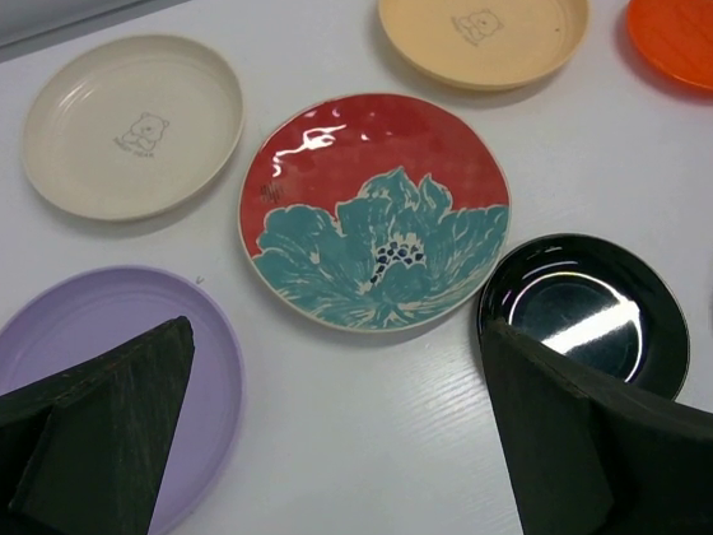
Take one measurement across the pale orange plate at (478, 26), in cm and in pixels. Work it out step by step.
Actual span: about 19.2 cm
Edges: (383, 26), (586, 26)
Span in the image = 586 - 383 = 203 px
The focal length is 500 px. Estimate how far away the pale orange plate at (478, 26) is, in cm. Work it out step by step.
Depth = focal length * actual span / span in the image = 500 * 19.2 / 203 = 47.3 cm
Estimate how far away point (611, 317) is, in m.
0.37
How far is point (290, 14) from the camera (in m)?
0.51
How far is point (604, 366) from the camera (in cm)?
35.9
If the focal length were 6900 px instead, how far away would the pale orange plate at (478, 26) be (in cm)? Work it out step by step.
Depth = focal length * actual span / span in the image = 6900 * 19.2 / 203 = 652.6 cm
